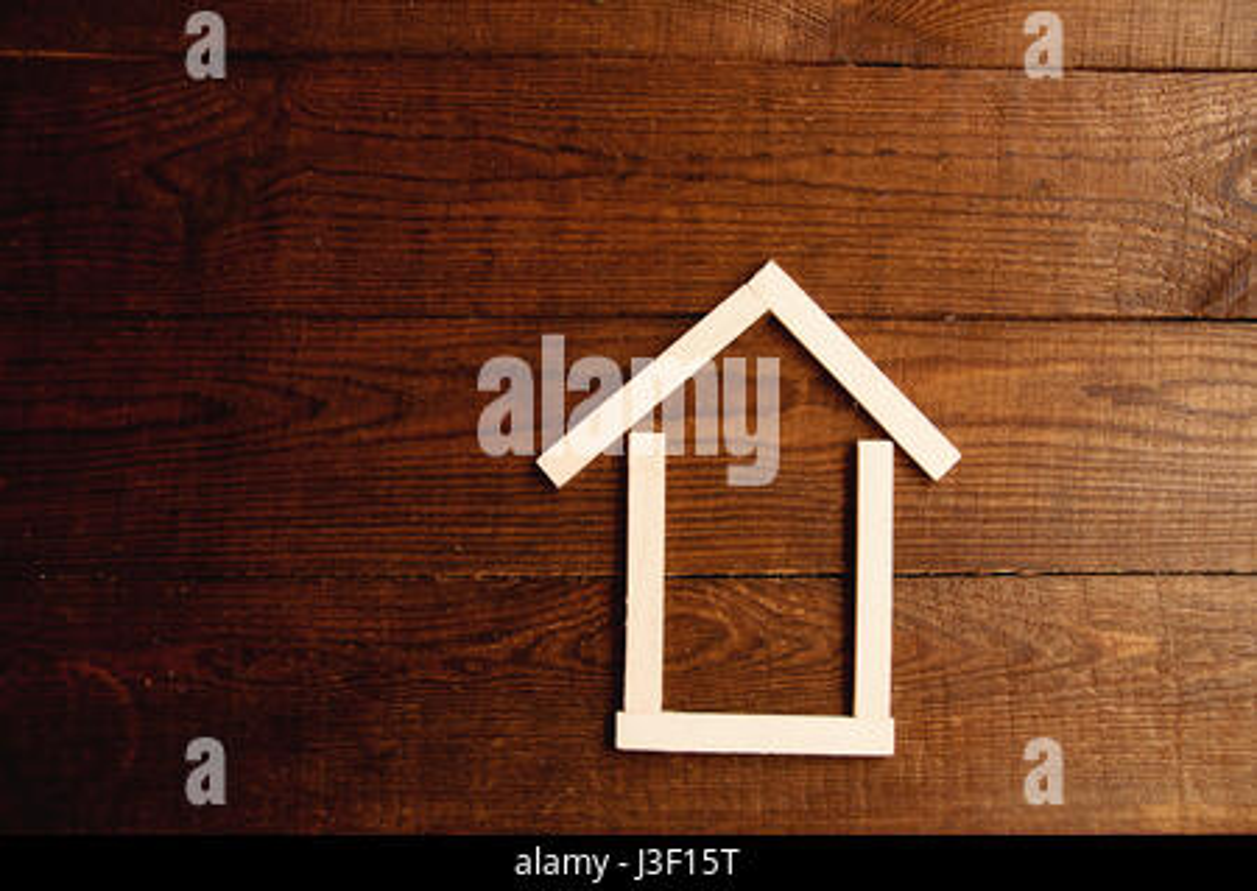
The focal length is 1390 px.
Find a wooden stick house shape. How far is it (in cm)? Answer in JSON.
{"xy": [649, 532], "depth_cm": 45.3}
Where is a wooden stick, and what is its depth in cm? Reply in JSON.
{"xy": [646, 573], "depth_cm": 45.2}
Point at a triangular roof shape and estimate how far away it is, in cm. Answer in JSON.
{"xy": [733, 328], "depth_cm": 45.4}
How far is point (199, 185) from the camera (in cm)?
45.7
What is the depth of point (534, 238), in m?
0.456
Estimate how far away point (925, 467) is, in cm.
45.5
